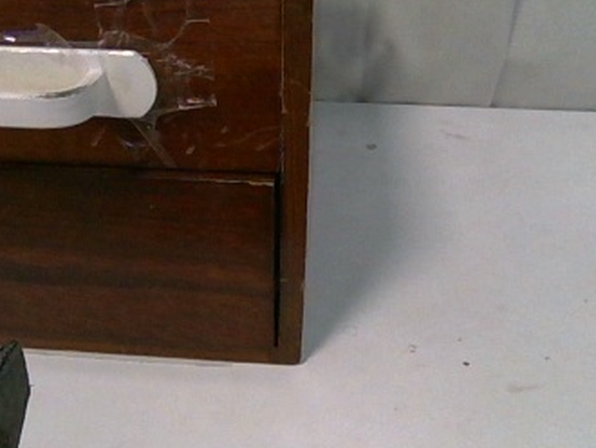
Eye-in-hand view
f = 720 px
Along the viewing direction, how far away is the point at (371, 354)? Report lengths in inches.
15.7in.
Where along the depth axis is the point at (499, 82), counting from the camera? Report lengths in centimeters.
65.7cm.
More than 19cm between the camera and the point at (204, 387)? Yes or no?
Yes.
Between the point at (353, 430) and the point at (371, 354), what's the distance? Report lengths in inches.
2.1in.
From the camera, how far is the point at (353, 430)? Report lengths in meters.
0.356m.
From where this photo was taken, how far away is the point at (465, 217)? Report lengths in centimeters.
52.3cm.
